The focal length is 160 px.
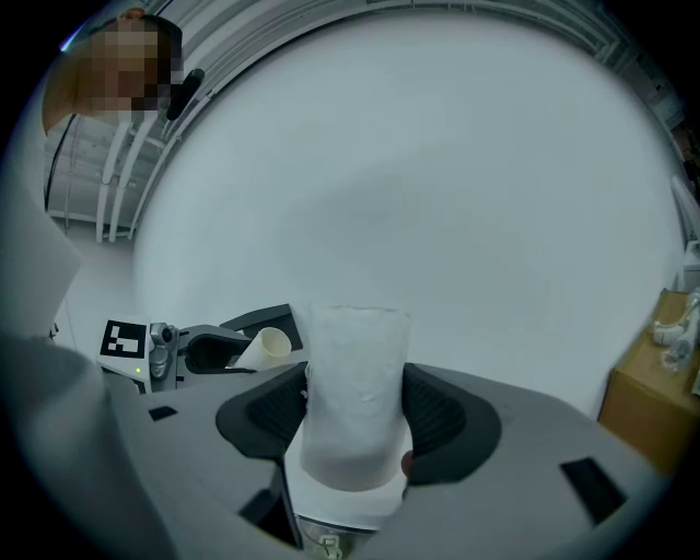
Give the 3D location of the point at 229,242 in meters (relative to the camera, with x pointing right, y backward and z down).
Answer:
(-0.334, -0.388, -0.100)

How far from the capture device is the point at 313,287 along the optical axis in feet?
1.03

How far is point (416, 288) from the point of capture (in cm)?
26.3

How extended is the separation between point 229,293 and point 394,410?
46.8 cm

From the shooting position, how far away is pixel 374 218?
0.926 feet

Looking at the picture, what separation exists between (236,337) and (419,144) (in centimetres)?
46.2

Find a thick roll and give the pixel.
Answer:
(350, 398)

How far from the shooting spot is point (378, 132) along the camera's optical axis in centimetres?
27.9

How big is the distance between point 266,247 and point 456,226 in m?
0.38

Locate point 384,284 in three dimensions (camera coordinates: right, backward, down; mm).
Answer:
(57, -277, 10)

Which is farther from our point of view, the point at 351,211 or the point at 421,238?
the point at 351,211

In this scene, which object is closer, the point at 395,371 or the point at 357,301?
the point at 395,371

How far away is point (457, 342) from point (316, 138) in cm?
52.0

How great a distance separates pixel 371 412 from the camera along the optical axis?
0.07m

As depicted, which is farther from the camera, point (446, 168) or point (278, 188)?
point (278, 188)

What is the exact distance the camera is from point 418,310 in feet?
0.86

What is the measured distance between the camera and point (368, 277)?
28.5cm

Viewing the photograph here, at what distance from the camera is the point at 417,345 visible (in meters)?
0.26
